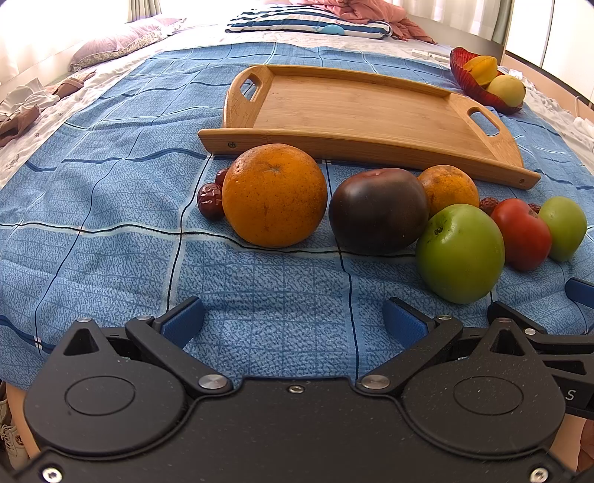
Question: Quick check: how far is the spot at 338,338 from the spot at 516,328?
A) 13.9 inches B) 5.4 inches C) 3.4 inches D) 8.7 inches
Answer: C

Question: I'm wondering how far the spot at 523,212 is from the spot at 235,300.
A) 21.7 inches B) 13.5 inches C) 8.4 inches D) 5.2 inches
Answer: C

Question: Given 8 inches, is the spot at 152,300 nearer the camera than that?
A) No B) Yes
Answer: B

